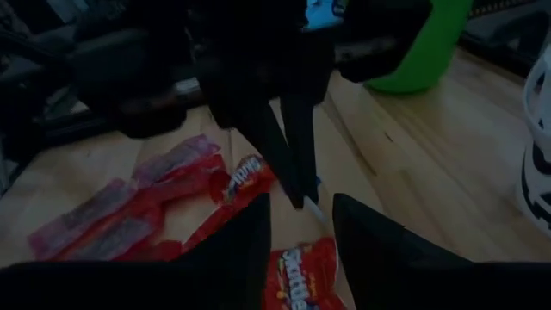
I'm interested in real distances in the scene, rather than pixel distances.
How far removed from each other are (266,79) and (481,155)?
9.68 inches

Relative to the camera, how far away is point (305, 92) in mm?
144

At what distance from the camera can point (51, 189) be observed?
1.240 ft

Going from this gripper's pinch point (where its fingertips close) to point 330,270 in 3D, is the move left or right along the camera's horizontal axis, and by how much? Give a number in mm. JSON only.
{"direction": "right", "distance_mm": 29}

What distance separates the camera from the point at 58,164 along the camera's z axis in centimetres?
42.3

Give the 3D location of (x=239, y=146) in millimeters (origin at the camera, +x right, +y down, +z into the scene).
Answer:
(-50, -13, 365)

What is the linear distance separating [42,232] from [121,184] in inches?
3.68

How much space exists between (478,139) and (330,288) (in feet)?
0.742

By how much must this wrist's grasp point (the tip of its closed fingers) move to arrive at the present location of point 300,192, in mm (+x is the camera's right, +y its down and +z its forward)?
(1, -1, 27)

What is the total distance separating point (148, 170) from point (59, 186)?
13.4cm

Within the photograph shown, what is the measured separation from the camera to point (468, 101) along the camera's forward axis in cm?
34.0

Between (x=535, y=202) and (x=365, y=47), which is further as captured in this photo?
(x=535, y=202)

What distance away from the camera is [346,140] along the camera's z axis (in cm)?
33.1

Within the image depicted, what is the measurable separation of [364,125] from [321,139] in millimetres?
57

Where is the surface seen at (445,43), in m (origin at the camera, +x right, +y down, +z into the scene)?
(0.196, -0.133, 0.323)

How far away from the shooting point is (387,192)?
0.866ft

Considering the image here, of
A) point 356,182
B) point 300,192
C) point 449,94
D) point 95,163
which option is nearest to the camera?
point 300,192

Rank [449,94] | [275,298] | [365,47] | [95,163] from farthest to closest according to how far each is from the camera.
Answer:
1. [95,163]
2. [449,94]
3. [275,298]
4. [365,47]

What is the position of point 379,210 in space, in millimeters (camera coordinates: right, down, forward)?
(91, 48, 251)

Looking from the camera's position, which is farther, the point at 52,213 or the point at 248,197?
the point at 52,213

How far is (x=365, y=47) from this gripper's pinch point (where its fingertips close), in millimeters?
110

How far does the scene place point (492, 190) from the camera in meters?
0.242

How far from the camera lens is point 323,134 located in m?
0.348

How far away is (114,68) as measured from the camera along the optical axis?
133 mm

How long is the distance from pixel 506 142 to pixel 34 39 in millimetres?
611

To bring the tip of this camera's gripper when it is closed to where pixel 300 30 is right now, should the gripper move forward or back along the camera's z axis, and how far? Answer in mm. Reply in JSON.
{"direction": "forward", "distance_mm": 43}

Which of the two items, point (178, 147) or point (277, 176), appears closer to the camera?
point (277, 176)
